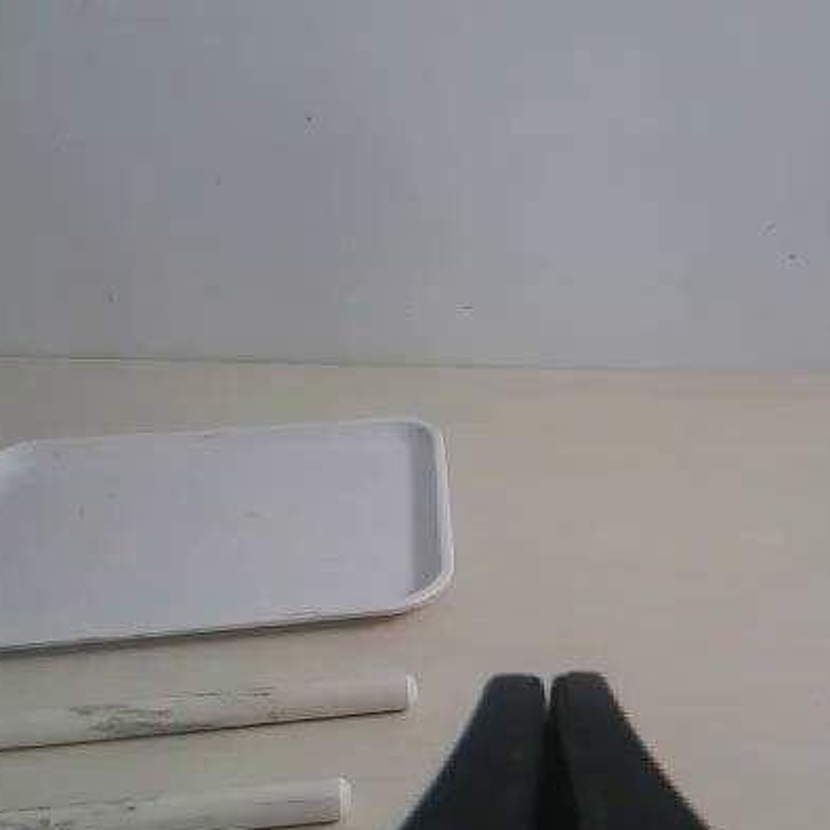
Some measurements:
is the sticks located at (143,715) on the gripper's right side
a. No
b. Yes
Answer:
a. No
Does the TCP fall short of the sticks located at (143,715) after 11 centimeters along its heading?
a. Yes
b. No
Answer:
a. Yes
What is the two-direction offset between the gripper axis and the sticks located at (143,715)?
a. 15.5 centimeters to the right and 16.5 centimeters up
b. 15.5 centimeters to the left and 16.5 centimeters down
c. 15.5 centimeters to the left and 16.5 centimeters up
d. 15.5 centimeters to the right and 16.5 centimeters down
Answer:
b. 15.5 centimeters to the left and 16.5 centimeters down
